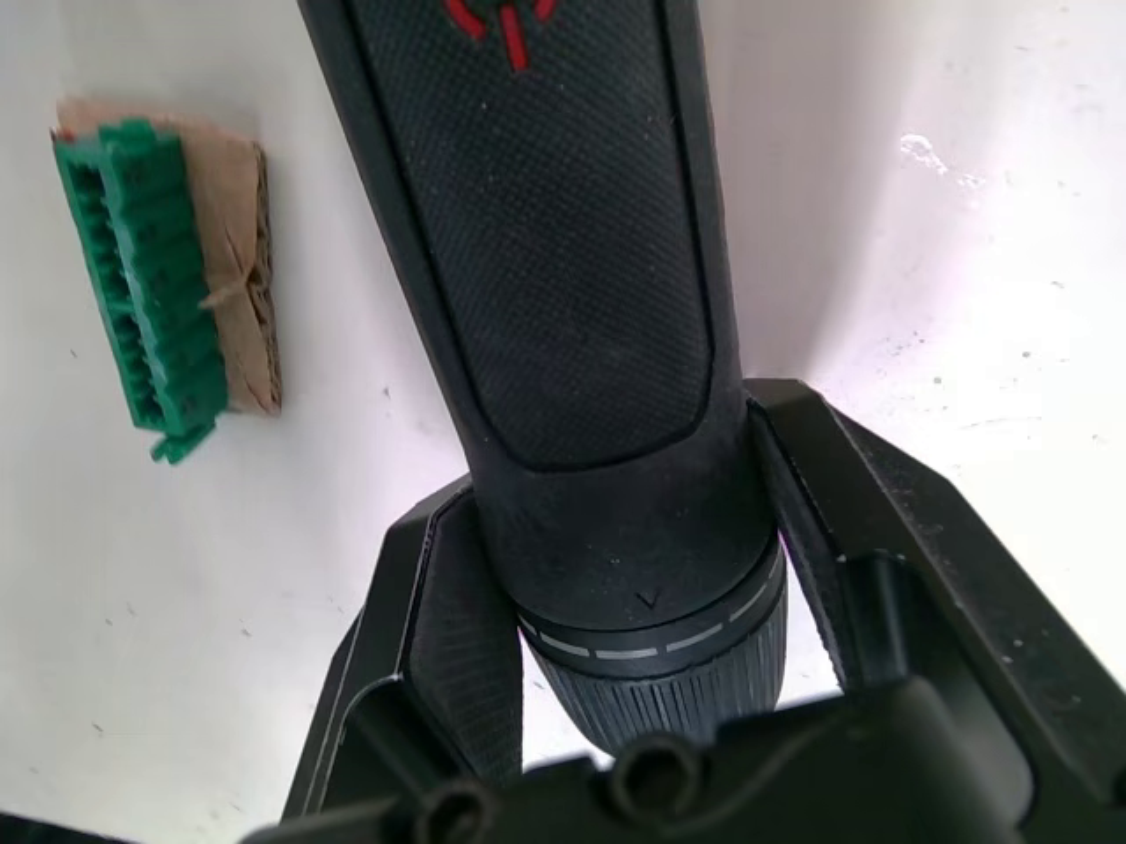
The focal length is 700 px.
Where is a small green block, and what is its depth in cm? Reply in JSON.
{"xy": [124, 174], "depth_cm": 9.1}
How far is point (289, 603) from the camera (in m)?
0.151
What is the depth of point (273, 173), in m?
0.101
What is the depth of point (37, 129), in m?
0.102
